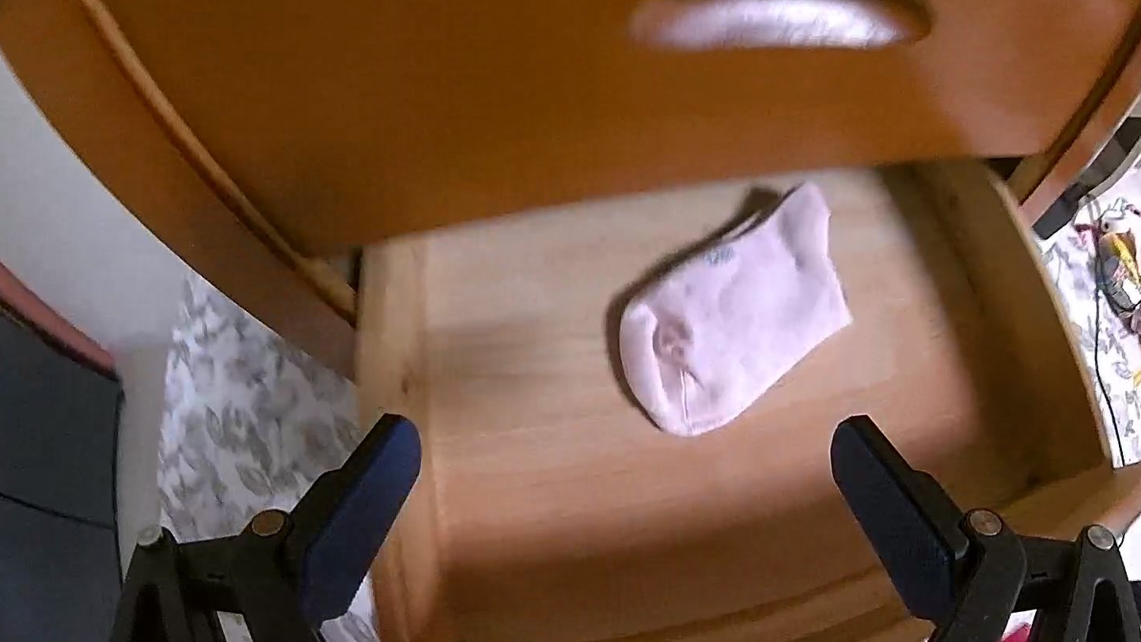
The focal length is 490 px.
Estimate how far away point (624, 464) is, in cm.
23.5
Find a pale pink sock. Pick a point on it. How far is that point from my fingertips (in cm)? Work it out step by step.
Where the fingertips would meet: at (622, 405), depth ≈ 13.1 cm
Pale pink sock: at (733, 320), depth ≈ 24.9 cm
Forward = object depth - fingertip depth = 24.9 - 13.1 = 11.8 cm
Right of the fingertips ≈ 5.8 cm
Down from the fingertips ≈ -1.3 cm
Total distance = sqrt(forward^2 + right^2 + down^2) = sqrt(11.8^2 + 5.8^2 + (-1.3)^2) = 13.2 cm
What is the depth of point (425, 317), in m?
0.266
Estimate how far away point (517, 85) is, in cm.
12.8
